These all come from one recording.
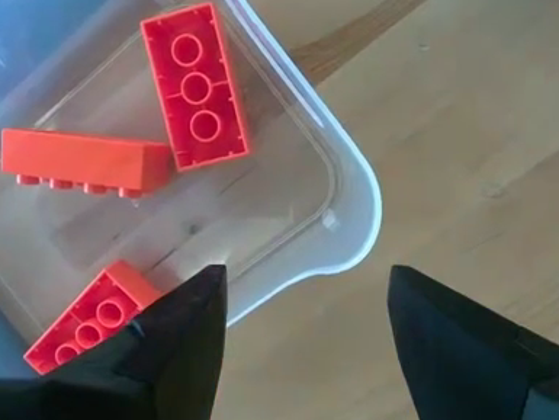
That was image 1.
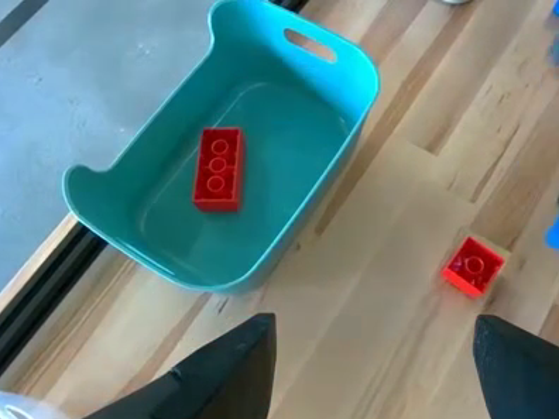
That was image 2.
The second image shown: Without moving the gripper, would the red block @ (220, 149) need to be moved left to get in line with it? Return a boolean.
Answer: False
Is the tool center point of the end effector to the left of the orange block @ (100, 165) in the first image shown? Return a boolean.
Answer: False
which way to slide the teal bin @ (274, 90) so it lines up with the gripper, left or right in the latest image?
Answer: Right
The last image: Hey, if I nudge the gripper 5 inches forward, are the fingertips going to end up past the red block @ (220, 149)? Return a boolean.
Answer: False
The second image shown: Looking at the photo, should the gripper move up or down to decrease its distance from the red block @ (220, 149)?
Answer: Up
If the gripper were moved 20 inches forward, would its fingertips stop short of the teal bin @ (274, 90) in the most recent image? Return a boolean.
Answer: False
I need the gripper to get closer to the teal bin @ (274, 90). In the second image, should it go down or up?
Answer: Up
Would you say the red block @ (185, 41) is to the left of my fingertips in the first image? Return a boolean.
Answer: True
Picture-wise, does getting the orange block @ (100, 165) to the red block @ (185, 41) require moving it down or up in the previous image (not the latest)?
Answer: Up
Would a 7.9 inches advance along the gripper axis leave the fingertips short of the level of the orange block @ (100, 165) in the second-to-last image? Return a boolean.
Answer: False
